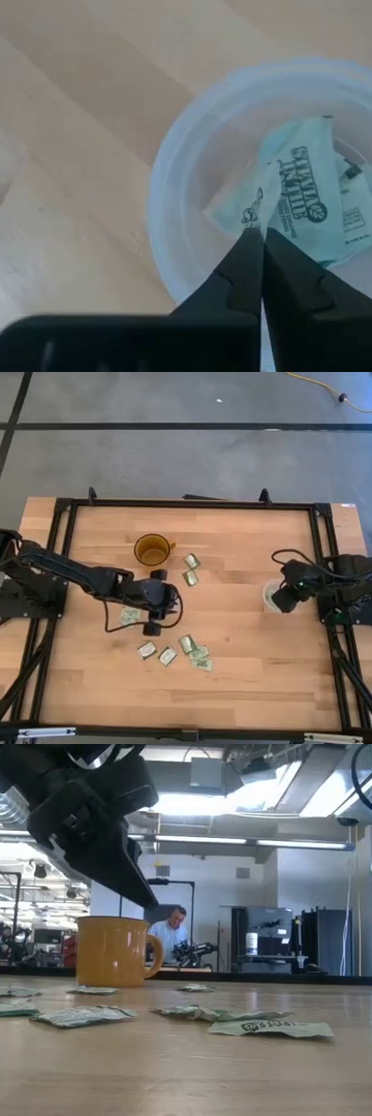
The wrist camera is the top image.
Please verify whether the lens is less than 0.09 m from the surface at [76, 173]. no
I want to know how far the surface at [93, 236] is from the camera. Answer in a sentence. The distance from the camera to the surface at [93, 236] is 0.208 m.
